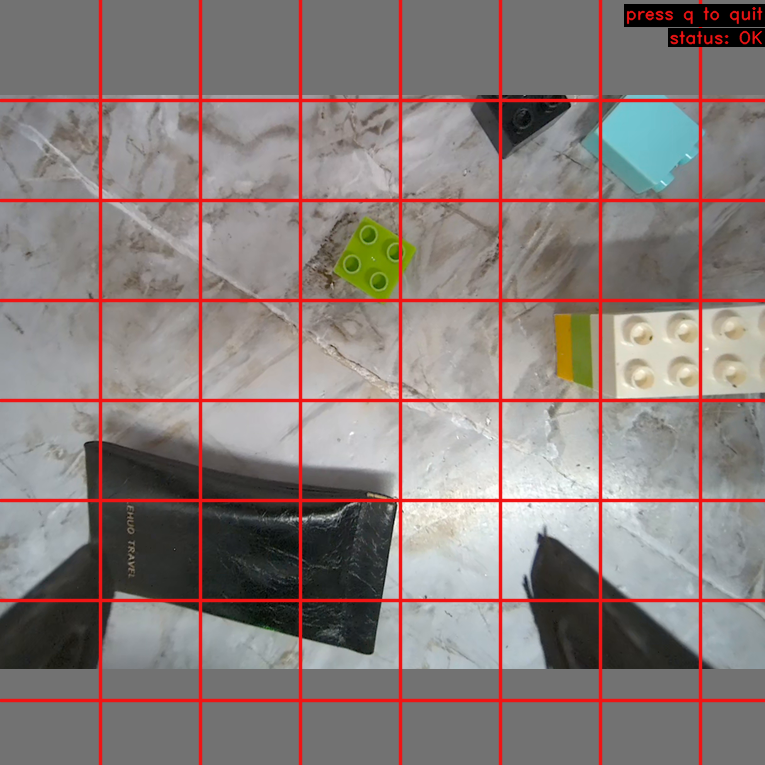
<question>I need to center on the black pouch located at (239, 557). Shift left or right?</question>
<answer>left</answer>
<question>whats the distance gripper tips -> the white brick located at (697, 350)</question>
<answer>about 16.8cm</answer>
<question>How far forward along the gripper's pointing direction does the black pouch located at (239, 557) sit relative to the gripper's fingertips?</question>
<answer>about 9.0cm</answer>
